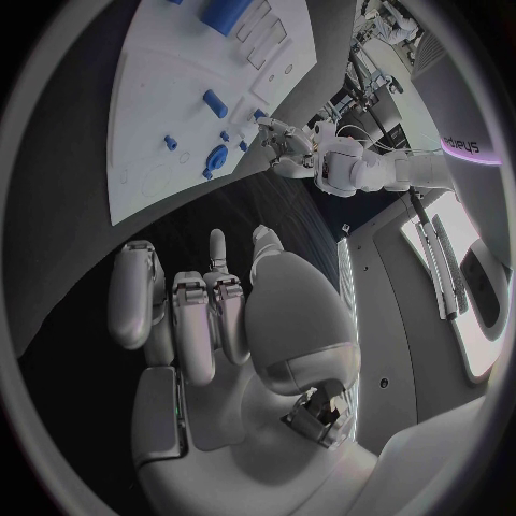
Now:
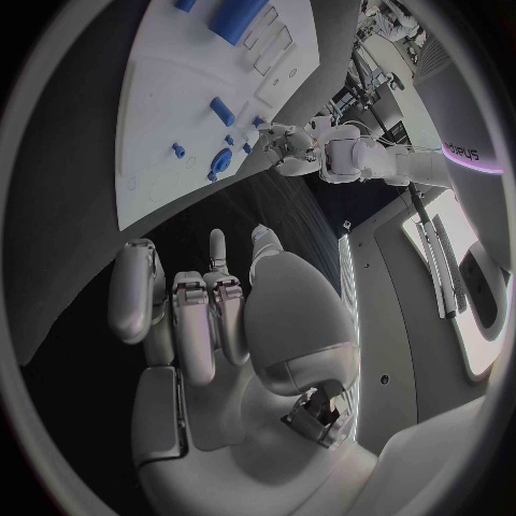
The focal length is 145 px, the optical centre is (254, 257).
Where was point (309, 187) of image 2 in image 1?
[307, 190]
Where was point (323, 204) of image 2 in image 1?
[321, 207]
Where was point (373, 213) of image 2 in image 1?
[372, 216]
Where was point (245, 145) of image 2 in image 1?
[242, 143]
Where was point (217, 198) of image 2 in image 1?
[215, 198]
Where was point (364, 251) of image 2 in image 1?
[363, 254]
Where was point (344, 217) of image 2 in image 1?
[343, 220]
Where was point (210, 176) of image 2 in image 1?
[205, 173]
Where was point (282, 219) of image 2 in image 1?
[280, 221]
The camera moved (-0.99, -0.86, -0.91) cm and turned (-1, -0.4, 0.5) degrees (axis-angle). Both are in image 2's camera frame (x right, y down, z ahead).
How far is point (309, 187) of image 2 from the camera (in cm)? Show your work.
In image 1: (307, 190)
Lens distortion: too large to triangulate
Depth by eye ~ 281.9 cm
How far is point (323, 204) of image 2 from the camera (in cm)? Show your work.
In image 1: (321, 207)
Lens distortion: too large to triangulate
Depth by eye ~ 282.1 cm
